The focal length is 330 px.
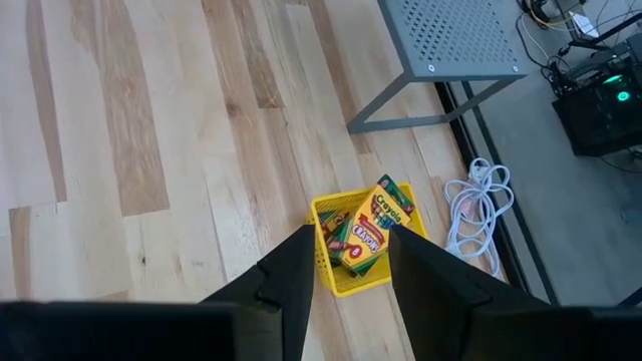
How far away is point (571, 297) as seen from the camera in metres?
1.956

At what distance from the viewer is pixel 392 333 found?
42.9cm

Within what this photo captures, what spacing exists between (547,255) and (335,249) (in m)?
2.133

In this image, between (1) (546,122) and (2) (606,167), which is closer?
(1) (546,122)

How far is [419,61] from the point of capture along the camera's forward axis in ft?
1.227

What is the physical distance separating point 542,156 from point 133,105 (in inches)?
101.82

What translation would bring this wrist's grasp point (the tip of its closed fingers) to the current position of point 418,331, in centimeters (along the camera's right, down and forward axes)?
(1.4, 1.9, -2.8)

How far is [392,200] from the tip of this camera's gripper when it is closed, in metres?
0.303

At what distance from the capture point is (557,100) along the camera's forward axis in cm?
250.6

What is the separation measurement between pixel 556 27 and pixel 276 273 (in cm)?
387.2

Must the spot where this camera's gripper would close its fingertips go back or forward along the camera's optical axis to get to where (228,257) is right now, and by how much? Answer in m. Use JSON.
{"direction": "forward", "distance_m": 0.262}

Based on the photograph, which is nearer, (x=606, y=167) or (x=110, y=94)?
(x=110, y=94)

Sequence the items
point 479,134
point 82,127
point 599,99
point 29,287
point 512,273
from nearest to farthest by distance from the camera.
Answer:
1. point 29,287
2. point 82,127
3. point 512,273
4. point 479,134
5. point 599,99

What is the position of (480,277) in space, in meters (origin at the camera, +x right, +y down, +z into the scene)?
(0.034, 0.020, 0.068)

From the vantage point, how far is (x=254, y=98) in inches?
17.52

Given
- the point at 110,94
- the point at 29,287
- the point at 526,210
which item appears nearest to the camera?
the point at 29,287

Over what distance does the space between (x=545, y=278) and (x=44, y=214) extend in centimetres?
231.9

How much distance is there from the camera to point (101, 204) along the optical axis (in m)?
0.333

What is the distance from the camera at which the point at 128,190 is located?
347mm

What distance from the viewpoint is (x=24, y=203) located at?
1.006 ft

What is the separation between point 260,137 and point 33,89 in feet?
0.795

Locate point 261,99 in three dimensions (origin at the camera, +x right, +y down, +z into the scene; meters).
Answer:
(-0.083, -0.114, 0.449)

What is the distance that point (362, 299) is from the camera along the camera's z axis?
1.397 feet

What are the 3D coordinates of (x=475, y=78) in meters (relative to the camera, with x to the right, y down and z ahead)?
(0.202, -0.136, 0.423)

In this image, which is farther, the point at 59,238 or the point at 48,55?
the point at 48,55

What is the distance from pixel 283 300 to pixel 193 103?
15.69 inches

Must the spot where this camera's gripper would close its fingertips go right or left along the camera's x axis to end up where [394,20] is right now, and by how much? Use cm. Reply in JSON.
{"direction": "right", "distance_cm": 7.5}
